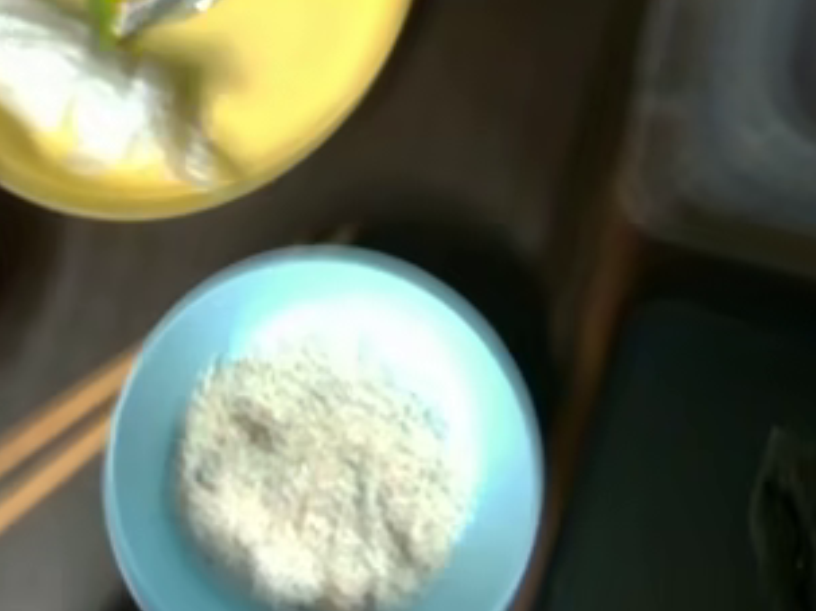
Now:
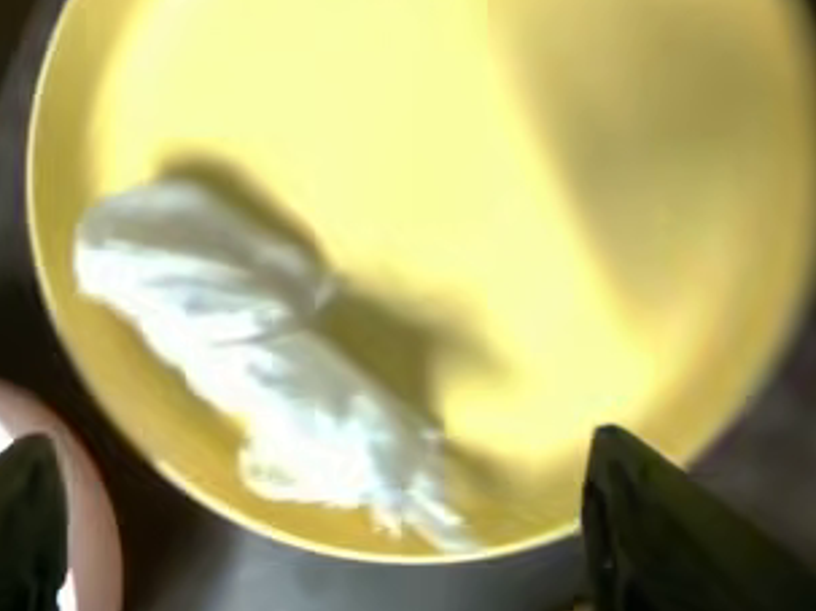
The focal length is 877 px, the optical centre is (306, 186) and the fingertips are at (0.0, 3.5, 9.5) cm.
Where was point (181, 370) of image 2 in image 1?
[11, 87]
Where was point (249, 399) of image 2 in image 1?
[60, 94]
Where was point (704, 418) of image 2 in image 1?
[358, 91]
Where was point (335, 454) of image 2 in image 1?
[121, 116]
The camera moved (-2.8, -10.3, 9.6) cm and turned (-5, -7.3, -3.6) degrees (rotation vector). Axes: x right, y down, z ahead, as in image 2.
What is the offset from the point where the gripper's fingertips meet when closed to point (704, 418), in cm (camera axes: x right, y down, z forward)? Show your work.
In image 1: (358, 91)
Lens distortion: small
Corrected for the turn = (358, 91) rotated by (5, 7.3, 3.6) degrees = (482, 18)
Disparity in y = 18 − 418 = -400 px
Pixels from centre = 18 − 186 = -168 px
Depth = (focal length × move down − pixels from centre × move ahead) ÷ disparity = (877 × (-10.3) − (-168) × 9.6) ÷ (-400) = (-9033.1 − (-1612.8)) ÷ (-400) = -7420.3 ÷ (-400) = 18.6 cm
Right of the camera = (x − centre x) × depth ÷ focal length = (704 − 306) × 18.6 ÷ 877 = 8.4 cm
Down from the camera = (y − centre y) × depth ÷ focal length = (418 − 186) × 18.6 ÷ 877 = 4.9 cm
From the fingertips = (right, down, depth) − fingertips = (8.4, 4.9, 18.6) − (0.0, 3.5, 9.5) = (8.4, 1.4, 9.1) cm
Between the fingers? no
